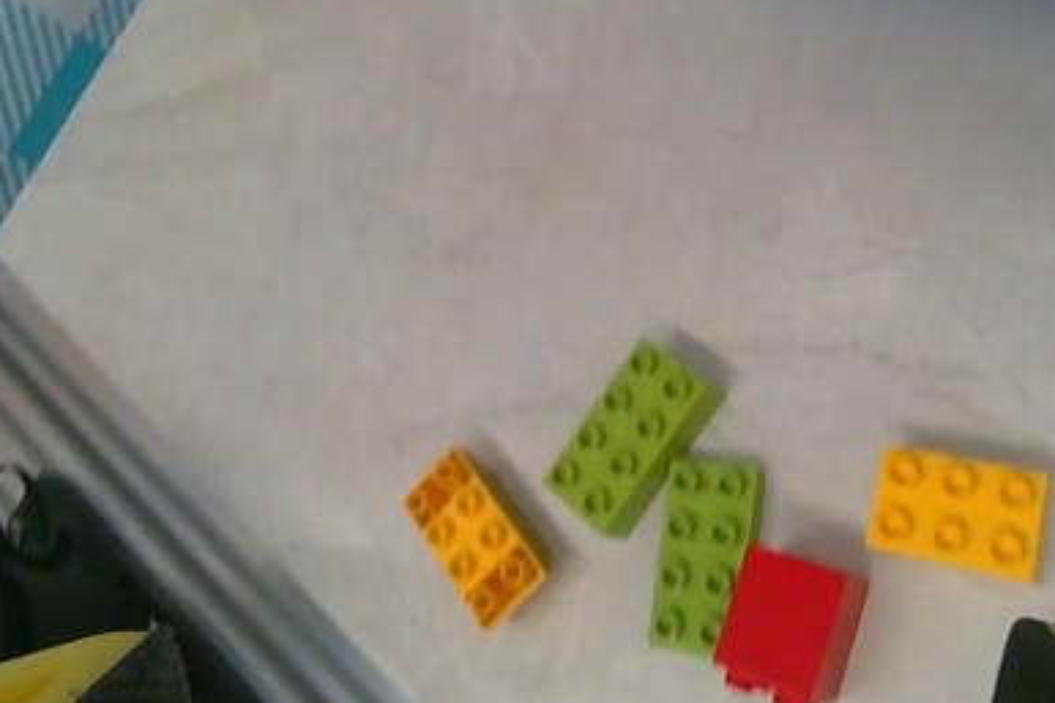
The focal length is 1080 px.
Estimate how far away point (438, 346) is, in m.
0.447
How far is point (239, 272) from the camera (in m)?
0.517
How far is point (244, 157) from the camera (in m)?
0.540
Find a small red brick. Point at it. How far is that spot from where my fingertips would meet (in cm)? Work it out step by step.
Where the fingertips would meet: at (589, 685), depth ~ 9.3 cm
Small red brick: at (788, 627), depth ~ 31.6 cm
Forward = object depth - fingertip depth = 31.6 - 9.3 = 22.3 cm
Right of the fingertips ~ 6.2 cm
Down from the fingertips ~ 6.7 cm
Total distance = sqrt(forward**2 + right**2 + down**2) = sqrt(22.3**2 + 6.2**2 + 6.7**2) = 24.1 cm
